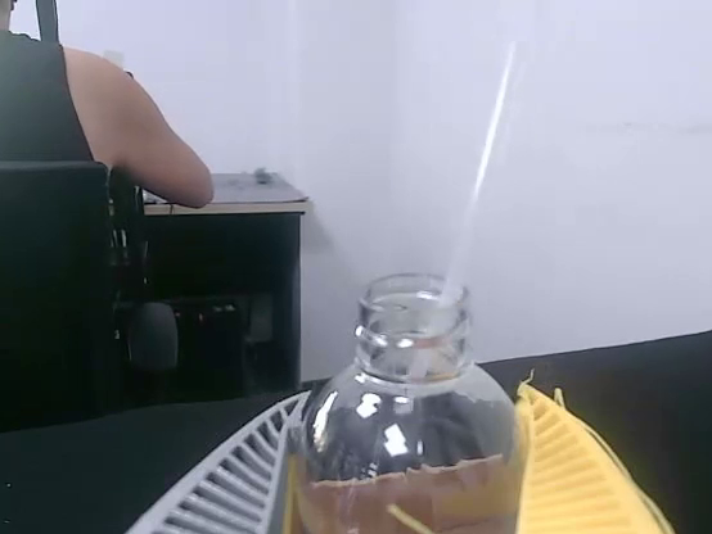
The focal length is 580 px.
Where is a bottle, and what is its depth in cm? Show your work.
Pixel: (413, 430)
Endpoints: (298, 445), (519, 445)
Apparent span = 519 - 298 = 221 px
True span ≈ 4.2 cm
Depth = focal length * true span / apparent span = 580 * 4.2 / 221 = 11.0 cm
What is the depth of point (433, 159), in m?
1.481
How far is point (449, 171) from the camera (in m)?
1.424
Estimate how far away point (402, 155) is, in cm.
162.2
